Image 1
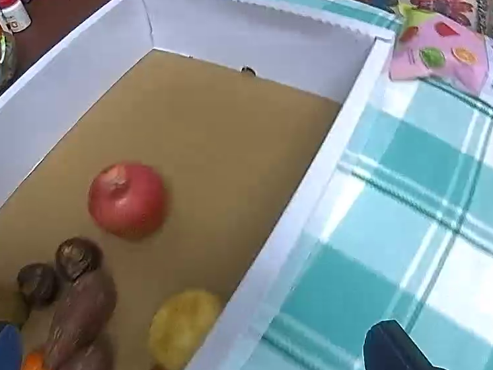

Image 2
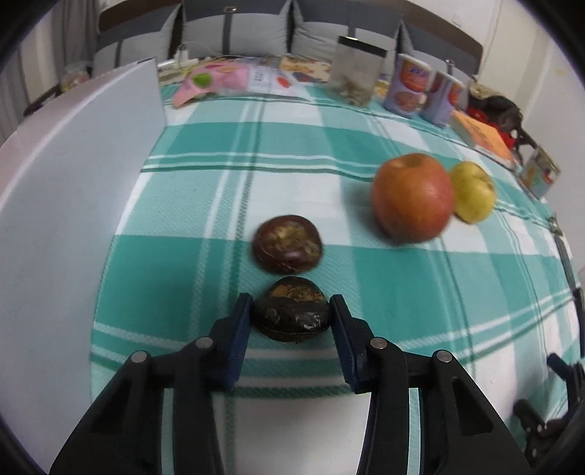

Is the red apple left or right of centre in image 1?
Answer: Left
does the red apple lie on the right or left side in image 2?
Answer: Right
